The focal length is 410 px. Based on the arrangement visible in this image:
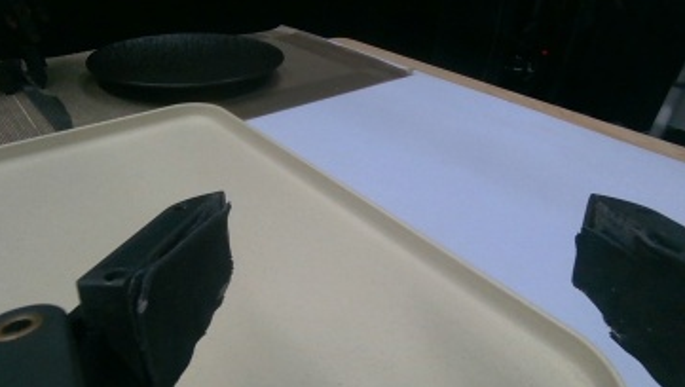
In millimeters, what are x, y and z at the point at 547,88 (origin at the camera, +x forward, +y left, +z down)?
(1763, -899, -462)

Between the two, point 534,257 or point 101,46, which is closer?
point 534,257

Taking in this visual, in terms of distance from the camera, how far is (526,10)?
5.562 ft

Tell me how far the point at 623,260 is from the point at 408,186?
0.746 feet

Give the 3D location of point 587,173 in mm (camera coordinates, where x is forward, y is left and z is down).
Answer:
(333, -204, -17)

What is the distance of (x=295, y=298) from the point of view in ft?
0.676

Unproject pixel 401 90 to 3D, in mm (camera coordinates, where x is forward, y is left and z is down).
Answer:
(478, -69, -121)

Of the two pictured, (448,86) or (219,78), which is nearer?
(219,78)

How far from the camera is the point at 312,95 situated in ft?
1.472

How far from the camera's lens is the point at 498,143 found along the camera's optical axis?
0.374m

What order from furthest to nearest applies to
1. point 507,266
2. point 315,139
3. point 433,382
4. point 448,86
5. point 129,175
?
point 448,86, point 315,139, point 129,175, point 507,266, point 433,382

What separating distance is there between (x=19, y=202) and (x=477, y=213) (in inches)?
11.58

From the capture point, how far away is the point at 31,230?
0.243 metres

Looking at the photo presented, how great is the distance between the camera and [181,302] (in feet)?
0.229

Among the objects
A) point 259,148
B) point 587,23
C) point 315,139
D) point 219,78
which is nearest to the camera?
point 259,148

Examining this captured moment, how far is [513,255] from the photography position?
0.244 meters

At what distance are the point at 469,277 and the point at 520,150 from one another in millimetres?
196

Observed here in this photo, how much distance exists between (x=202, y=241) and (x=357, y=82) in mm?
444

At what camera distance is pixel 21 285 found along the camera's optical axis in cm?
20.8

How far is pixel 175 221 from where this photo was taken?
3.02 inches

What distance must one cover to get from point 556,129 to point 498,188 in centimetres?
15.2

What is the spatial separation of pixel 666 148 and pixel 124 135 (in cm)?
49.2
